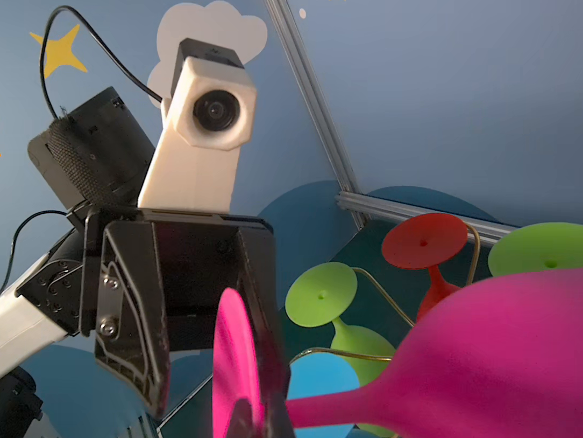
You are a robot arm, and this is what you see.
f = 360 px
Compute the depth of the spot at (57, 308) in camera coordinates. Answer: 27.8 centimeters
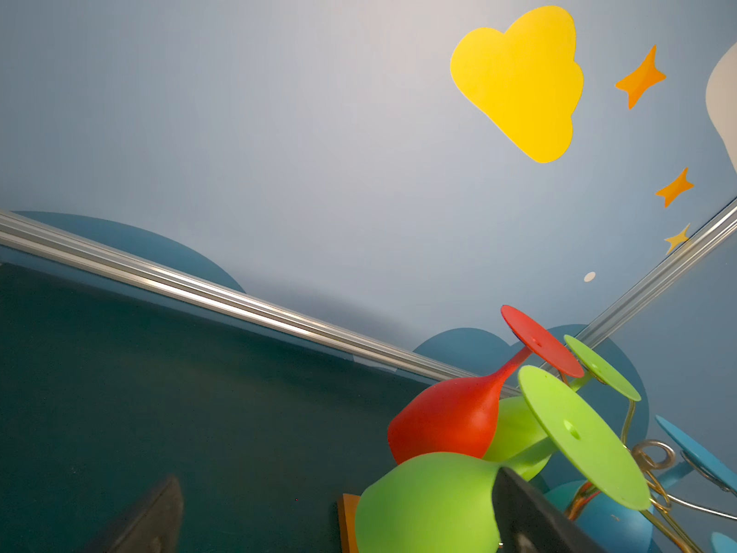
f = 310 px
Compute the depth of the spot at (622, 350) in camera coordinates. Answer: 79.6 centimeters
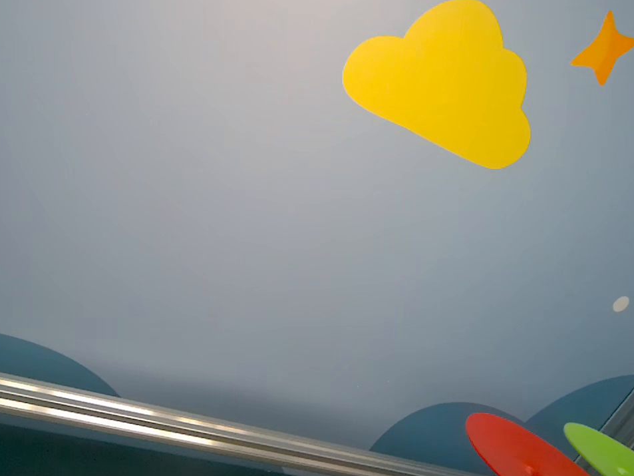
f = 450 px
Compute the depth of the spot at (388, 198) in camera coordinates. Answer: 55.7 centimeters
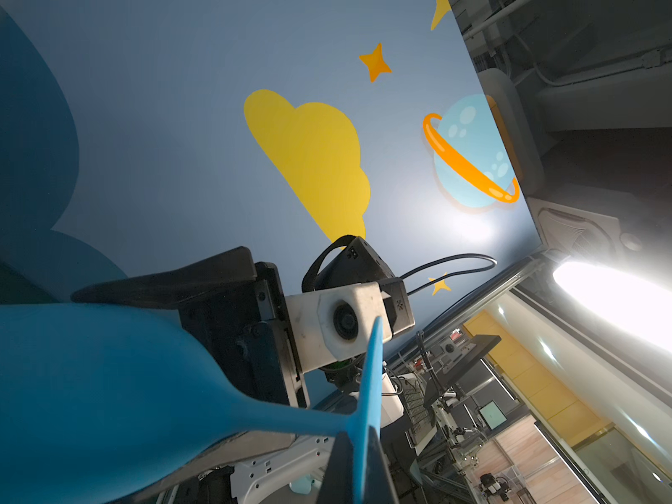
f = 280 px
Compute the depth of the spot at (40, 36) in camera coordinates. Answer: 50.8 centimeters
